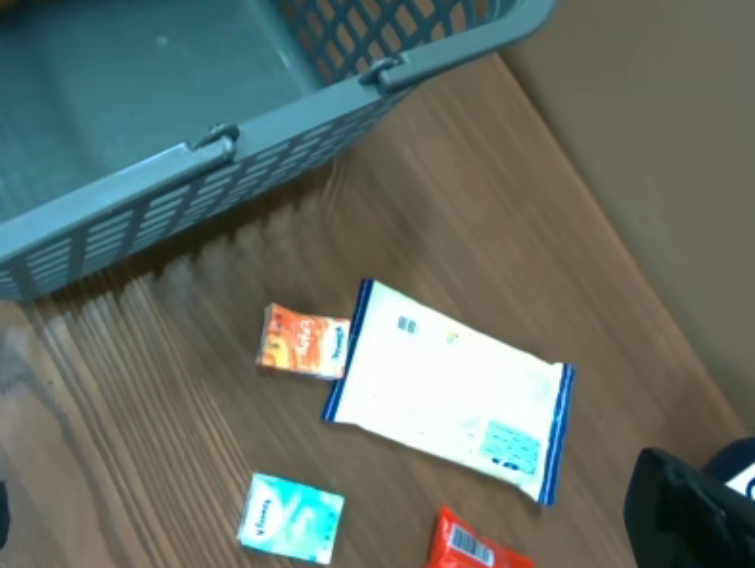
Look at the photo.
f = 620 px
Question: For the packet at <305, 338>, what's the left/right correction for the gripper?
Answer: left by 1.0cm

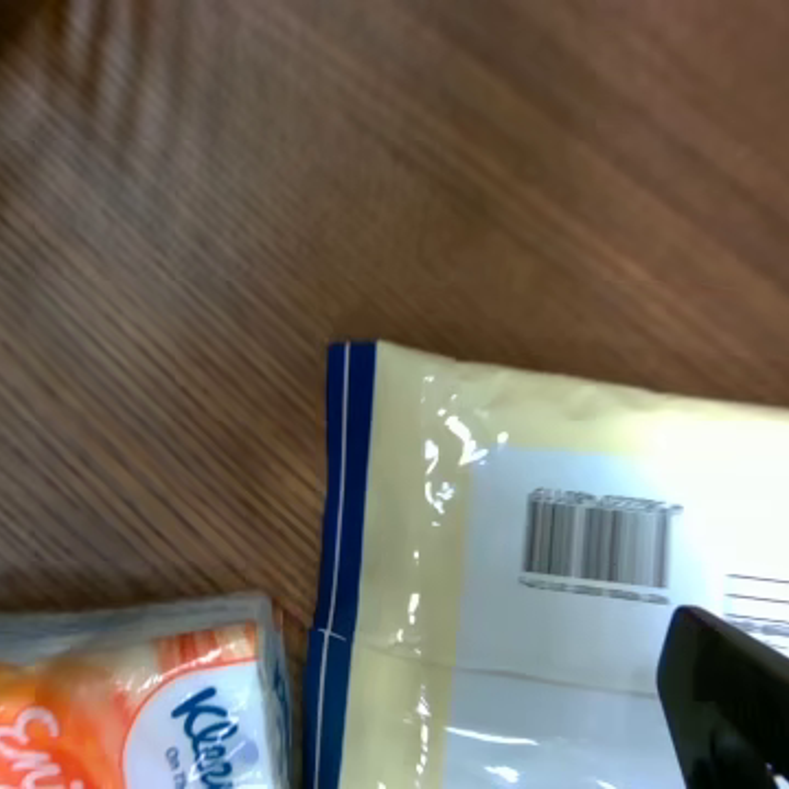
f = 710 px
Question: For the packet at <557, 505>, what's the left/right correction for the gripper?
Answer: right by 4.8cm

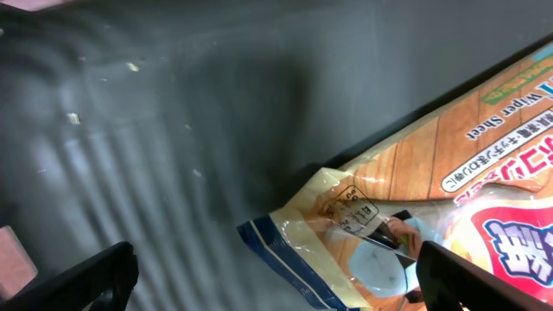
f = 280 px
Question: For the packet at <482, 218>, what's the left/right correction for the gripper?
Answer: right by 8.6cm

